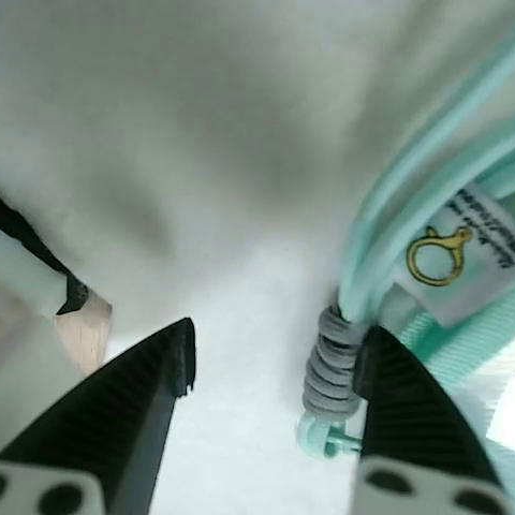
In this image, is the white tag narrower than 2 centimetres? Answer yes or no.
No.
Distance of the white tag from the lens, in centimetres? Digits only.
12.3
